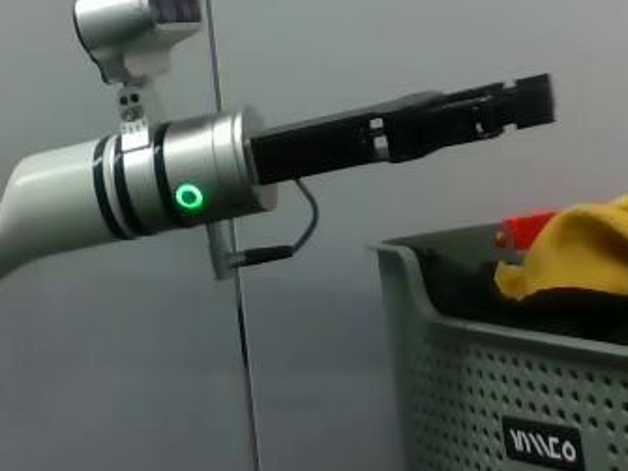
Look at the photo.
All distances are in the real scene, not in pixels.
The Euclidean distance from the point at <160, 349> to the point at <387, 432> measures 0.177 meters.
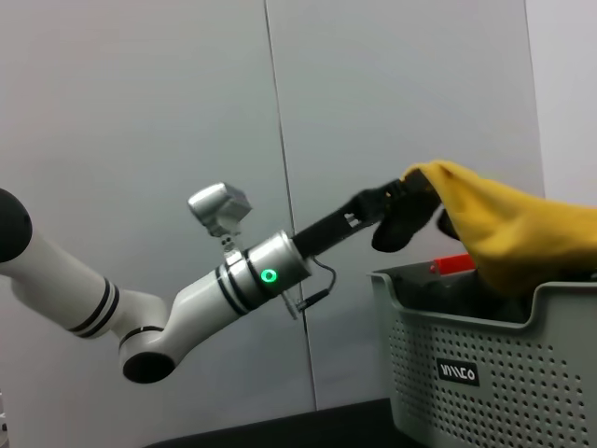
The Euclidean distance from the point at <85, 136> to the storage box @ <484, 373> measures 0.571 meters.
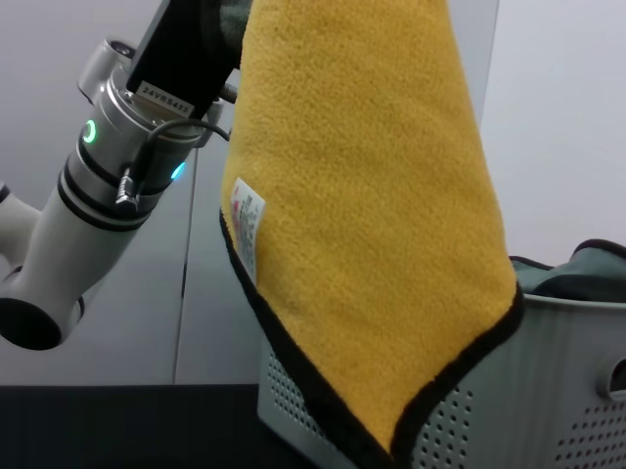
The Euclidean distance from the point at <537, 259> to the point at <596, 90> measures 0.203 meters.
